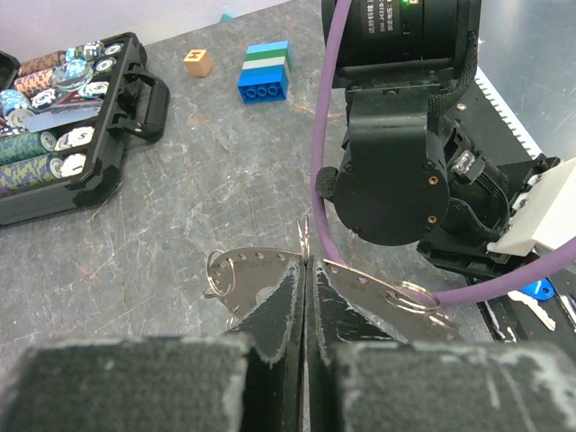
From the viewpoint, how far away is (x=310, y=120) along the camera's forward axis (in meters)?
0.52

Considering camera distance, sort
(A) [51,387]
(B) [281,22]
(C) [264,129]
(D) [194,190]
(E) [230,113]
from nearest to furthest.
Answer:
(A) [51,387], (D) [194,190], (C) [264,129], (E) [230,113], (B) [281,22]

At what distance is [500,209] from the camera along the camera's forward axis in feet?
0.80

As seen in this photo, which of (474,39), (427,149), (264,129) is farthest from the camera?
(264,129)

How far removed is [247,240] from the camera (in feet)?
1.44

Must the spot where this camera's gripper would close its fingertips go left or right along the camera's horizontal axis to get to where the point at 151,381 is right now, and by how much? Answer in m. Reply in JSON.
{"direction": "left", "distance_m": 0.018}

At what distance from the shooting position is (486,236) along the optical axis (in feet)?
0.78

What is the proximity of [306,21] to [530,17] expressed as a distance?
1.133 feet

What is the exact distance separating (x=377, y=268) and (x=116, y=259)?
11.96 inches

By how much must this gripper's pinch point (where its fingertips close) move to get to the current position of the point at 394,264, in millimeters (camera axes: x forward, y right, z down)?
(231, 98, 29)

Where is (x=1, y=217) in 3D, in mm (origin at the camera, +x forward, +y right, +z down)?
(524, -371, 2)

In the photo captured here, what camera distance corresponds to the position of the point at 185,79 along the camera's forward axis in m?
0.65

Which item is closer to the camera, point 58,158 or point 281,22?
point 58,158

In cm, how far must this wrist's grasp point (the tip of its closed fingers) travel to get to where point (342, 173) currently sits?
5.5

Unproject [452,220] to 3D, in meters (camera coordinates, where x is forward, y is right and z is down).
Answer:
(0.250, 0.108, 0.003)

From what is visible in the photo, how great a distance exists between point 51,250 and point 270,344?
0.52m

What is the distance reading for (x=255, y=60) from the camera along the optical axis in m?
0.58

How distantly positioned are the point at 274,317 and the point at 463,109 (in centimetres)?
46.1

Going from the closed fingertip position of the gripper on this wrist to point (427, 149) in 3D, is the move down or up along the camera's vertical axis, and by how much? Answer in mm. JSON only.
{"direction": "up", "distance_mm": 48}

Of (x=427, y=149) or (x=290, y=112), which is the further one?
(x=290, y=112)

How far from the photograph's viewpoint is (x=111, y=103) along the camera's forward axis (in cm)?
55.4

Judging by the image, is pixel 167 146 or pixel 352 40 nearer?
pixel 352 40

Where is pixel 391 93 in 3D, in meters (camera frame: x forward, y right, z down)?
(0.185, 0.050, -0.059)

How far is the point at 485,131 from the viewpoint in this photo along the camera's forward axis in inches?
17.28

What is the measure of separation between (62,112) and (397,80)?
0.52 metres

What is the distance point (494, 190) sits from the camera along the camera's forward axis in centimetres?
24.3

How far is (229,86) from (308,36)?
15.8cm
